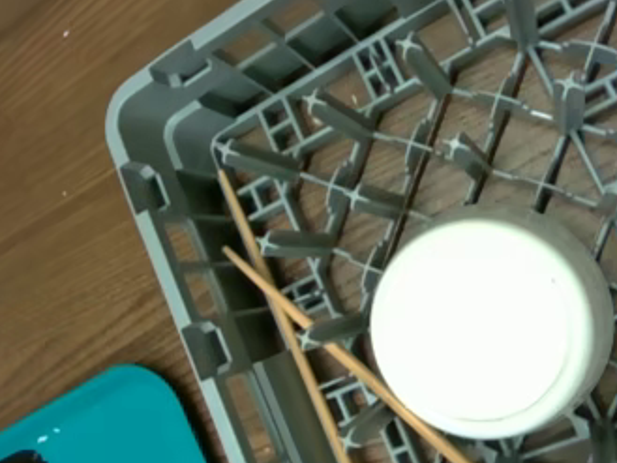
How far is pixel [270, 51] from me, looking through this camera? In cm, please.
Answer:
35.0 cm
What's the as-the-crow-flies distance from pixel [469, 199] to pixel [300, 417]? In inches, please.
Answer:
6.4 in
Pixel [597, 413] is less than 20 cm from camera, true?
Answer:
nope
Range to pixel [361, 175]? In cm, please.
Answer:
38.4 cm
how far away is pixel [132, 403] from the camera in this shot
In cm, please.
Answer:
45.2 cm
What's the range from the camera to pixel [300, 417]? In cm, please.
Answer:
35.8 cm
